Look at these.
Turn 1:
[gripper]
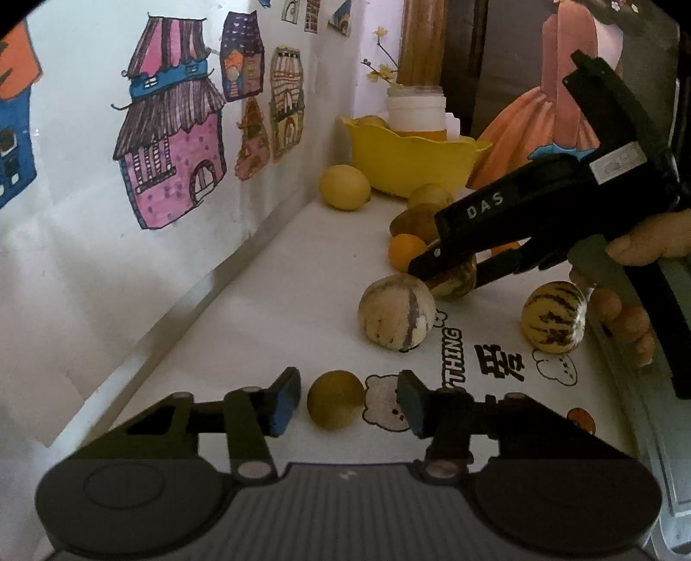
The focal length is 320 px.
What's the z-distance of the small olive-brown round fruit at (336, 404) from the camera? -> Approximately 14.1 centimeters
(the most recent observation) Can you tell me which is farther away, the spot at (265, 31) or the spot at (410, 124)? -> The spot at (410, 124)
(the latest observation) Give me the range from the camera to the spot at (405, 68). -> Approximately 43.6 centimeters
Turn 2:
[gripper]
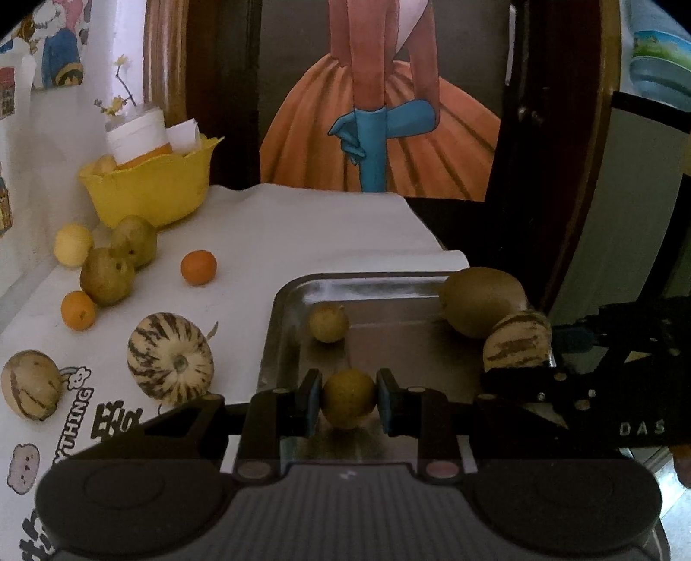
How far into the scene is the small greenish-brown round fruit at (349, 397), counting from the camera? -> Approximately 12.8 centimeters
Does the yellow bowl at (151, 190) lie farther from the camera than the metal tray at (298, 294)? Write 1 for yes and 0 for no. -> 1
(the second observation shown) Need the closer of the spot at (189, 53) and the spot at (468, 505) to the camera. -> The spot at (468, 505)
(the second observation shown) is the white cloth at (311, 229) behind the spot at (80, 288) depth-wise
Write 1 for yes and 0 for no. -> 1
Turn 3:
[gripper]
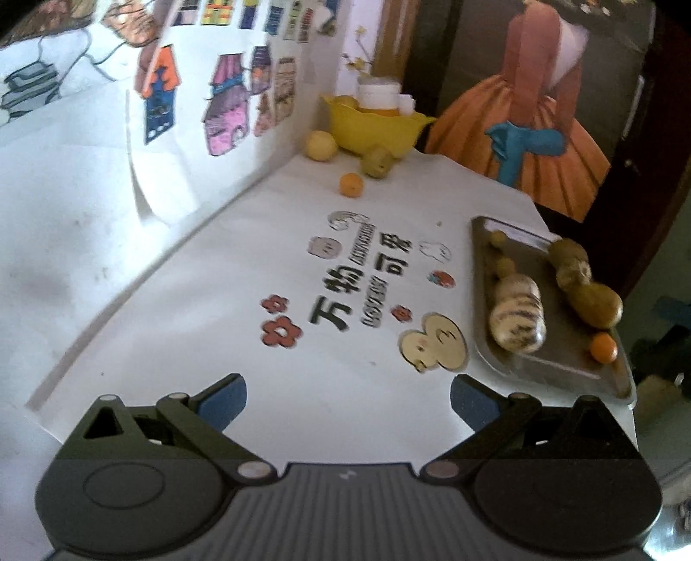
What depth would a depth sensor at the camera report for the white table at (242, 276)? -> Approximately 27.8 centimeters
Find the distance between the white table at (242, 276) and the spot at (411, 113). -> Approximately 51.6 centimeters
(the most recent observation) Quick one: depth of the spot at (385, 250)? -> Approximately 34.9 centimeters
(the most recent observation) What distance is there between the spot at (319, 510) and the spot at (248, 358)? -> Approximately 18.3 centimeters
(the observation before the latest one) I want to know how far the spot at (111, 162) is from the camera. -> Approximately 31.4 centimeters
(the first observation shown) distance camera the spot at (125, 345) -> Approximately 11.8 centimeters
